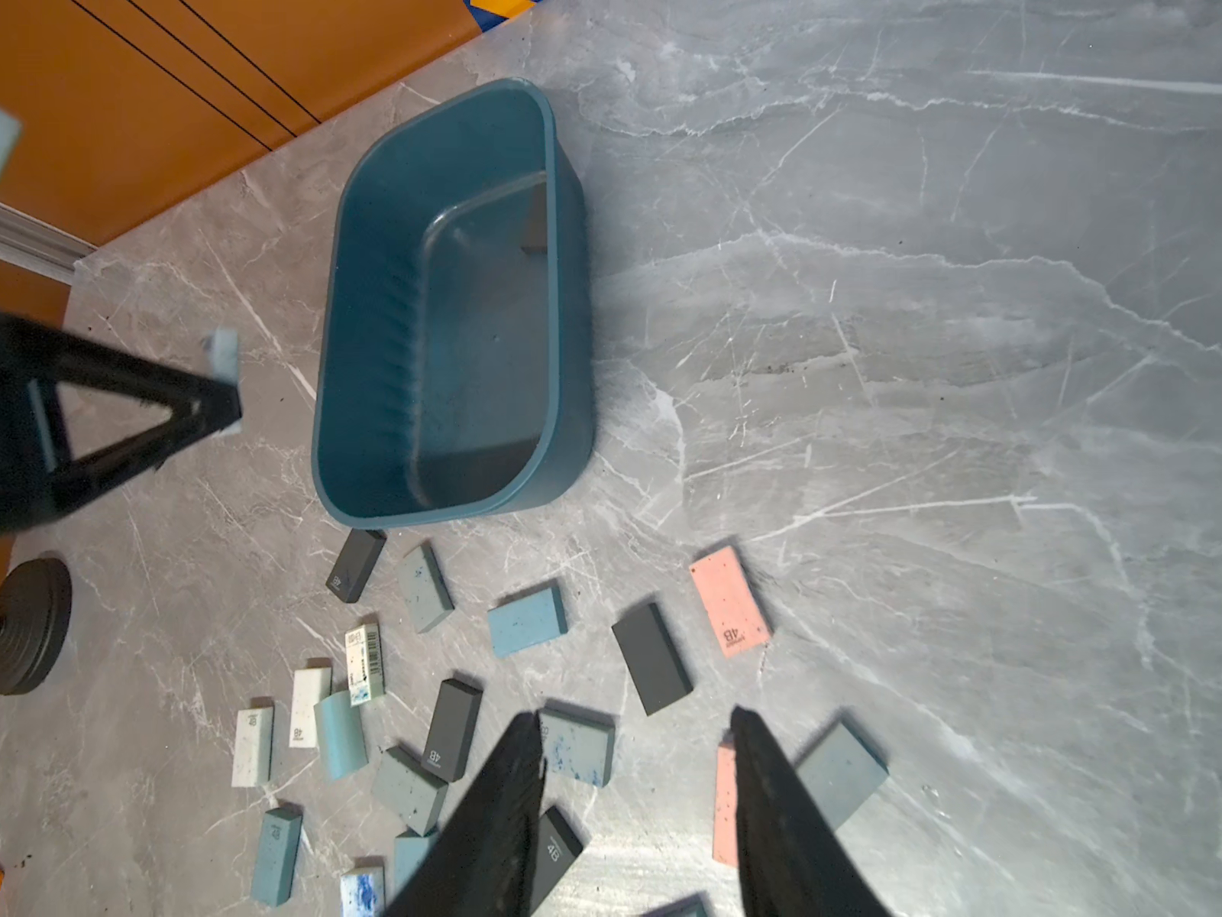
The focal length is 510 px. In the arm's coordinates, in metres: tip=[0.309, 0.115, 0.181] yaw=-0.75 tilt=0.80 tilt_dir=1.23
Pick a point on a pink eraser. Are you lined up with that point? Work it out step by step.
Pink eraser: pixel (730, 601)
Going straight down, the gripper lands at: (771, 651)
Offset right in the picture ≈ -0.017 m
Offset up in the picture ≈ 0.021 m
Picture right, in the arm's axes = (cos(yaw), sin(yaw)) = (cos(-0.75), sin(-0.75)) = (0.732, -0.682)
Picture up, in the arm's axes = (-sin(yaw), cos(yaw)) = (0.682, 0.732)
Move = offset right * picture right + offset up * picture up = -0.017 * (0.732, -0.682) + 0.021 * (0.682, 0.732) = (0.002, 0.027) m
Goal = tip + move = (0.309, 0.115) + (0.002, 0.027) = (0.311, 0.142) m
Distance to move = sqrt(0.002^2 + 0.027^2) = 0.027 m
Lined up (within 0.02 m)? 0.027 >= 0.02, so no
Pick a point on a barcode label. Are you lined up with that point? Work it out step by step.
Barcode label: pixel (364, 662)
Going straight down, the gripper lands at: (771, 651)
Offset right in the picture ≈ -0.249 m
Offset up in the picture ≈ -0.017 m
Picture right, in the arm's axes = (cos(yaw), sin(yaw)) = (cos(-0.75), sin(-0.75)) = (0.732, -0.682)
Picture up, in the arm's axes = (-sin(yaw), cos(yaw)) = (0.682, 0.732)
Move = offset right * picture right + offset up * picture up = -0.249 * (0.732, -0.682) + (-0.017) * (0.682, 0.732) = (-0.194, 0.157) m
Goal = tip + move = (0.309, 0.115) + (-0.194, 0.157) = (0.115, 0.272) m
Distance to move = sqrt((-0.194)^2 + 0.157^2) = 0.250 m
Lined up (within 0.02 m)? 0.250 >= 0.02, so no
